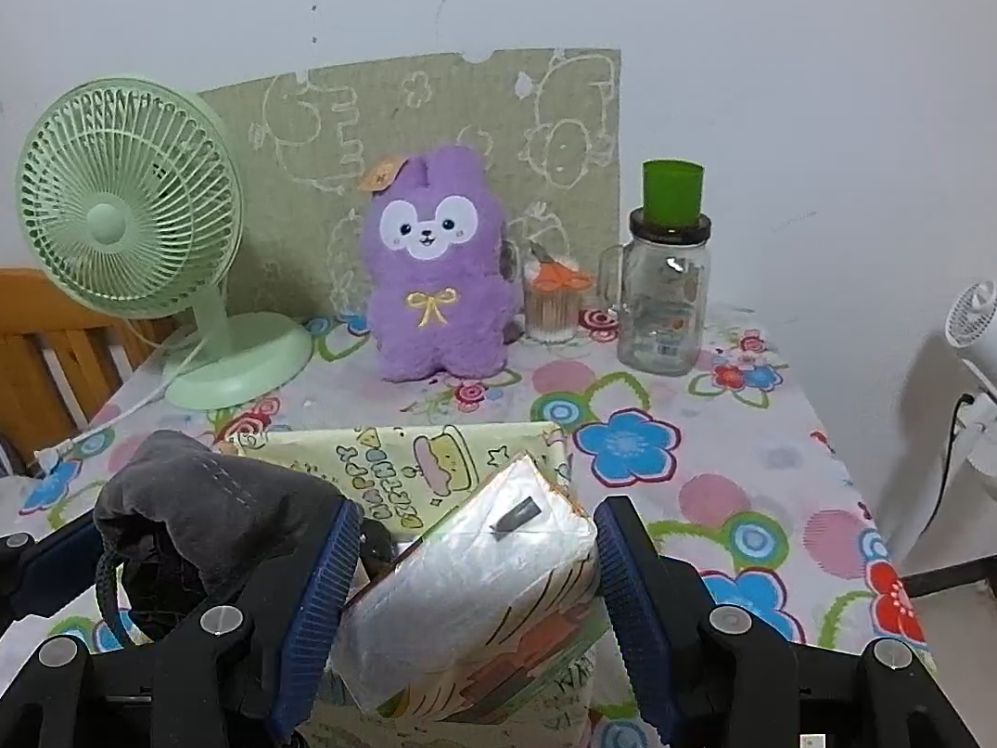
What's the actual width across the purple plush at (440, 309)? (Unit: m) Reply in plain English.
That'd be about 0.121 m.
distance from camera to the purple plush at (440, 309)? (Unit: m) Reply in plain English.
Approximately 0.500 m.
